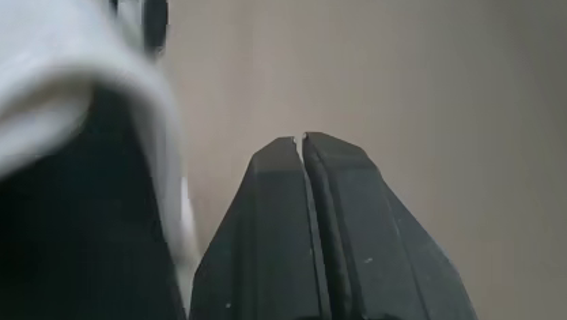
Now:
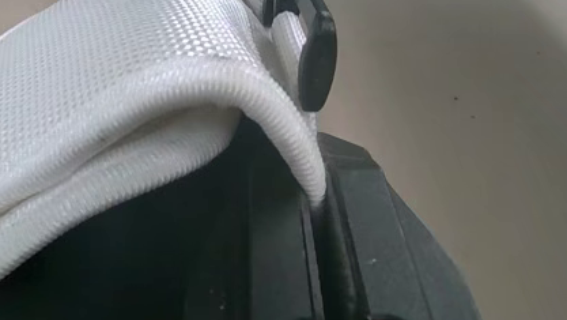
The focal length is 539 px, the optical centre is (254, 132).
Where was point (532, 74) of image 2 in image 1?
[478, 34]
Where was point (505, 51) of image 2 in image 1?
[461, 15]
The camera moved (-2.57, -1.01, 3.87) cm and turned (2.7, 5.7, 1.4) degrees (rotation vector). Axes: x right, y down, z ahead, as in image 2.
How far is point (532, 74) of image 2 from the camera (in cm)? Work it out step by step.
Match in image 1: (478, 34)
Lens distortion: small
With the camera's turn undone = (478, 34) rotated by (-2.7, -5.7, -1.4) degrees = (414, 58)
Disparity in x = 414 − 532 = -118 px
Pixels from centre = 414 − 254 = 160 px
Depth = (focal length × move right − pixels from centre × move ahead) / disparity = (539 × (-2.57) − 160 × 3.87) / (-118) = (-1385.23 − 619.2) / (-118) = -2004.43 / (-118) = 17.0 cm
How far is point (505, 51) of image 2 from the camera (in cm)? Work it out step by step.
Match in image 1: (461, 15)
Lens distortion: small
With the camera's turn undone = (461, 15) rotated by (-2.7, -5.7, -1.4) degrees = (398, 40)
Disparity in x = 398 − 505 = -107 px
Pixels from centre = 398 − 254 = 144 px
Depth = (focal length × move right − pixels from centre × move ahead) / disparity = (539 × (-2.57) − 144 × 3.87) / (-107) = (-1385.23 − 557.28) / (-107) = -1942.51 / (-107) = 18.2 cm
